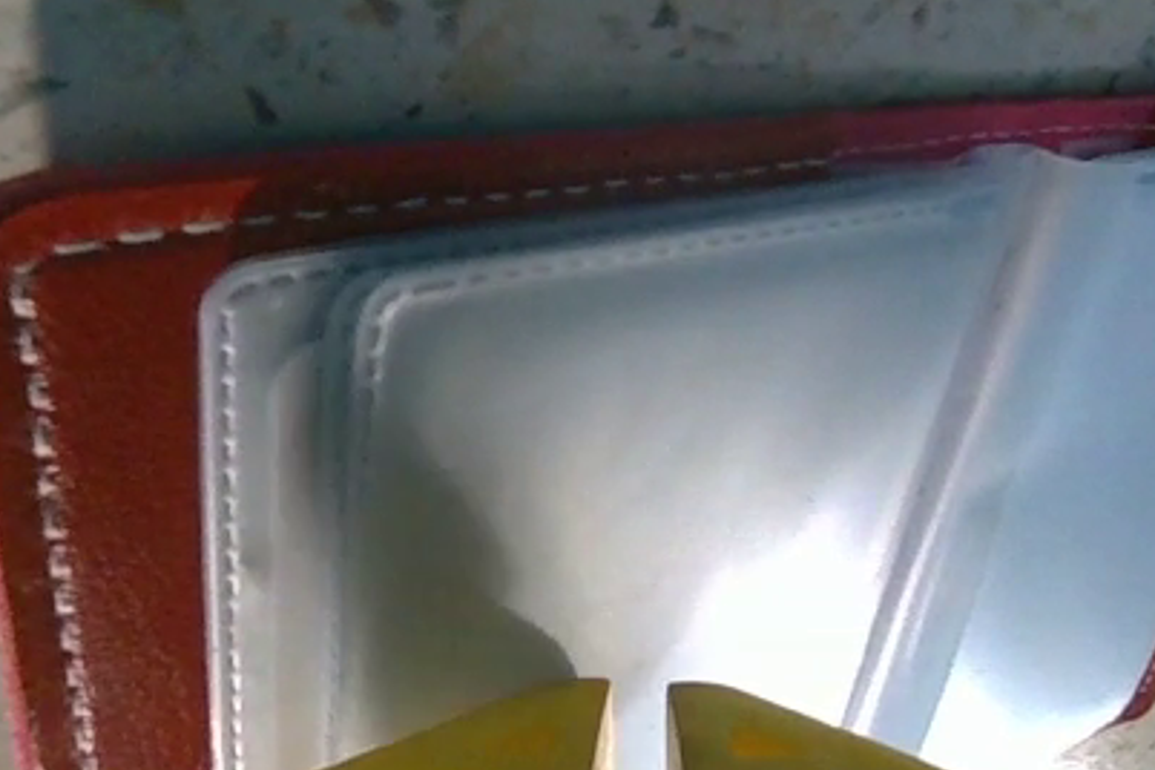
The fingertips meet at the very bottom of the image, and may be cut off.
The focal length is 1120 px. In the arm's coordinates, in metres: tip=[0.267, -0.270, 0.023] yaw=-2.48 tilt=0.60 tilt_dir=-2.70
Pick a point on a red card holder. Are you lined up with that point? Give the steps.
Red card holder: at (682, 446)
Where the gripper would land, going straight down: (556, 633)
Gap right in the picture: about 0.006 m
Gap up in the picture: about 0.026 m
Picture right, in the arm's axes = (cos(yaw), sin(yaw)) = (cos(-2.48), sin(-2.48)) = (-0.789, -0.614)
Picture up, in the arm's axes = (-sin(yaw), cos(yaw)) = (0.614, -0.789)
Move = gap right * picture right + gap up * picture up = 0.006 * (-0.789, -0.614) + 0.026 * (0.614, -0.789) = (0.011, -0.024) m
Target = tip + move = (0.267, -0.270) + (0.011, -0.024) = (0.278, -0.294) m
Distance to move = sqrt(0.011^2 + (-0.024)^2) = 0.026 m
Lined up (within 0.02 m)? 0.026 >= 0.02, so no
